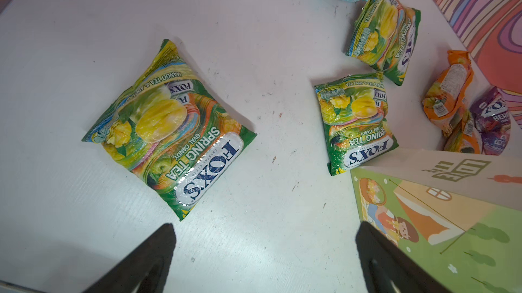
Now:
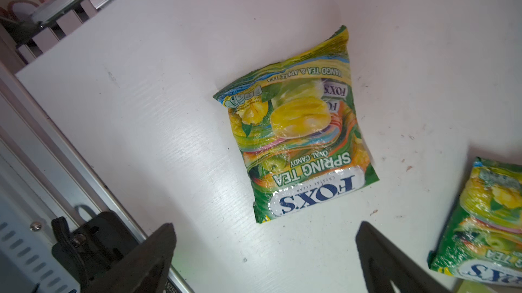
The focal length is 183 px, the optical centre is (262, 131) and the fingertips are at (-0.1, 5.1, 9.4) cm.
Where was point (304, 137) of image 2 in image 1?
[174, 132]
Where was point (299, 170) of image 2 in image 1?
[185, 158]
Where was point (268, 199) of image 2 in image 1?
[173, 195]
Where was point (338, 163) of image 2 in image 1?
[212, 137]
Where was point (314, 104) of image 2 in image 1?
[167, 105]
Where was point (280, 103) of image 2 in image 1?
[139, 117]
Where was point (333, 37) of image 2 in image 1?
[161, 50]
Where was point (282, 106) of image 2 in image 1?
[141, 118]
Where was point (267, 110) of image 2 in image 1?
[130, 127]
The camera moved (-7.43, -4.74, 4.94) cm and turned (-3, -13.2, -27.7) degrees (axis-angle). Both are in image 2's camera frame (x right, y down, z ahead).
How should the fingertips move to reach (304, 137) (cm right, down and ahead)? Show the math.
In image 1: (174, 132)
Lens distortion: small
With the camera's turn undone = (174, 132) rotated by (3, 13.2, 27.7) degrees = (231, 94)
Parallax in x = 231 - 304 = -73 px
Pixels from centre = 231 - 262 = -31 px
Depth = (focal length * move right - pixels from centre * move ahead) / parallax = (183 * (-7.43) - (-31) * 4.94) / (-73) = (-1359.69 - (-153.14)) / (-73) = -1206.55 / (-73) = 16.5 cm
Right of the camera = (x - centre x) * depth / focal length = (304 - 262) * 16.5 / 183 = 3.8 cm
Down from the camera = (y - centre y) * depth / focal length = (137 - 131) * 16.5 / 183 = 0.5 cm
From the fingertips = (right, down, depth) - fingertips = (3.8, 0.5, 16.5) - (-0.1, 5.1, 9.4) = (3.9, -4.6, 7.1) cm
Would closing now pinch that exact spot? no
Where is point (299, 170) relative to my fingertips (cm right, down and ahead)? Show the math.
In image 1: (185, 158)
Lens distortion: small
With the camera's turn undone = (185, 158) rotated by (3, 13.2, 27.7) degrees = (228, 121)
Parallax in x = 228 - 299 = -71 px
Pixels from centre = 228 - 262 = -34 px
Depth = (focal length * move right - pixels from centre * move ahead) / parallax = (183 * (-7.43) - (-34) * 4.94) / (-71) = (-1359.69 - (-167.96)) / (-71) = -1191.73 / (-71) = 16.8 cm
Right of the camera: about 3.4 cm
Down from the camera: about 3.3 cm
From the fingertips = (right, down, depth) - fingertips = (3.4, 3.3, 16.8) - (-0.1, 5.1, 9.4) = (3.5, -1.8, 7.4) cm
Would closing now pinch that exact spot? no
